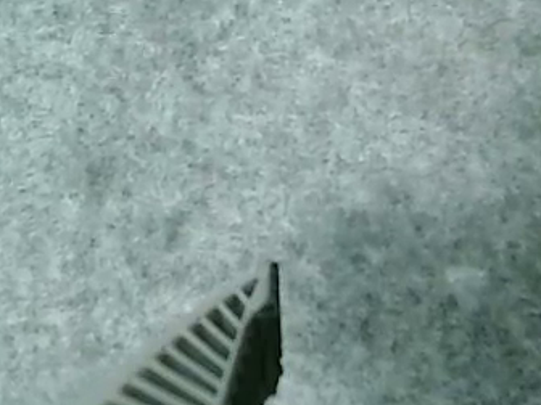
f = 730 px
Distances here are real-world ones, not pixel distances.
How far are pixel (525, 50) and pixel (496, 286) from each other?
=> 5.3 cm
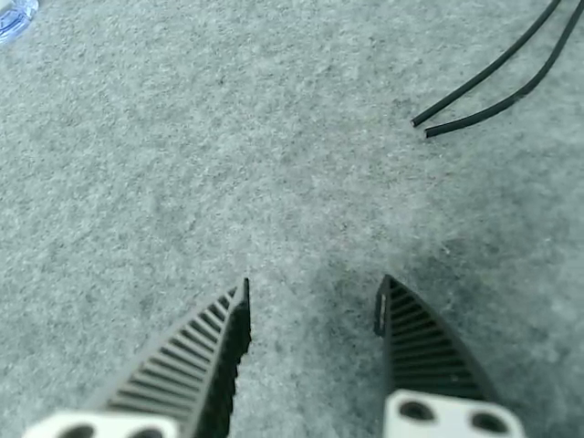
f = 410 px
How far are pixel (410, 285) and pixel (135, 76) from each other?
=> 22.4 cm
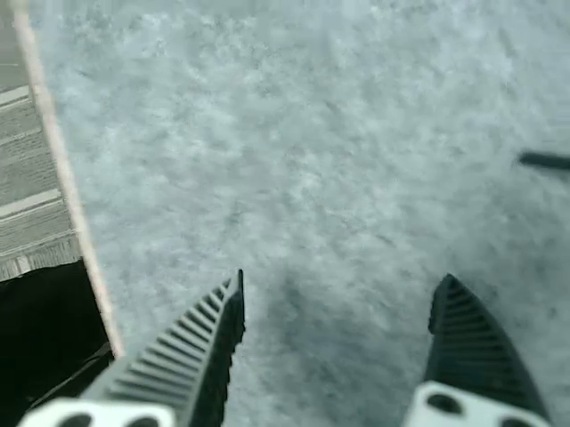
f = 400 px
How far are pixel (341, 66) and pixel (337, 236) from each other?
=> 5.8 cm
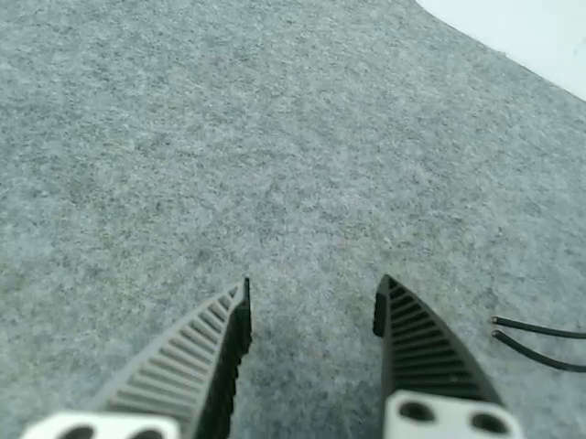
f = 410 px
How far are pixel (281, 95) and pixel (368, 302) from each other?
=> 14.6 cm
